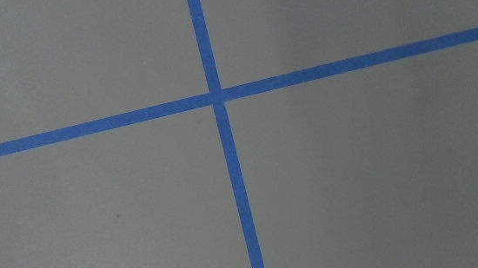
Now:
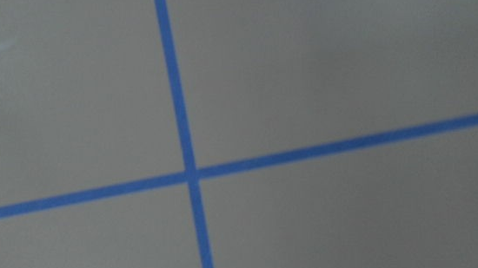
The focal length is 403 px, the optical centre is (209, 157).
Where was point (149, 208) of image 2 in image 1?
[172, 135]
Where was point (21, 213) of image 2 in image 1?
[34, 149]
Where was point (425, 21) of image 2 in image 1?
out of view
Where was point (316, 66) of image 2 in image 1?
out of view
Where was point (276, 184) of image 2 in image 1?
[309, 101]
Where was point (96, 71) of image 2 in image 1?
out of view
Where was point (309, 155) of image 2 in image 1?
[344, 67]
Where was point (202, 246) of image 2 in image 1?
[232, 173]
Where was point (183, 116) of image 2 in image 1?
[204, 32]
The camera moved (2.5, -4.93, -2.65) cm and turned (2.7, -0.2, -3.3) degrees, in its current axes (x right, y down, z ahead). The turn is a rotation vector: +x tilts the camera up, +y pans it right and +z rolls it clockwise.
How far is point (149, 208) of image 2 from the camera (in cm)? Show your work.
In image 1: (172, 135)
Lens distortion: small
With the camera's turn undone = (172, 135) rotated by (-2.7, 0.2, 3.3) degrees = (174, 152)
Parallax in y = 152 - 208 = -56 px
Pixels from centre = 152 - 157 = -5 px
Depth = (focal length * move down - pixels from centre * move ahead) / parallax = (403 * (-4.93) - (-5) * (-2.65)) / (-56) = (-1986.79 - 13.25) / (-56) = -2000.04 / (-56) = 35.7 cm
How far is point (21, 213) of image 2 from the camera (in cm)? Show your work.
In image 1: (34, 149)
Lens distortion: small
With the camera's turn undone = (34, 149) rotated by (-2.7, 0.2, 3.3) degrees = (36, 158)
Parallax in y = 158 - 213 = -55 px
Pixels from centre = 158 - 157 = 1 px
Depth = (focal length * move down - pixels from centre * move ahead) / parallax = (403 * (-4.93) - 1 * (-2.65)) / (-55) = (-1986.79 - (-2.65)) / (-55) = -1984.14 / (-55) = 36.1 cm
